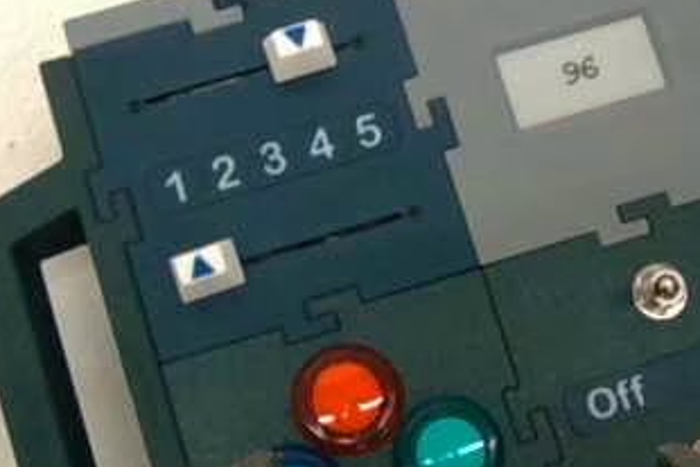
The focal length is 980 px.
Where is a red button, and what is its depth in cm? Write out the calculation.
Pixel: (348, 391)
Endpoints: (292, 400), (400, 400)
Size in the image = 400 - 292 = 108 px
Real size ≈ 3.1 cm
Depth = focal length · real size / size in the image = 980 · 3.1 / 108 = 28.1 cm
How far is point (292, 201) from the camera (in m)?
0.295
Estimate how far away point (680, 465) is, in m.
0.131
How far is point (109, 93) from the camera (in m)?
0.296
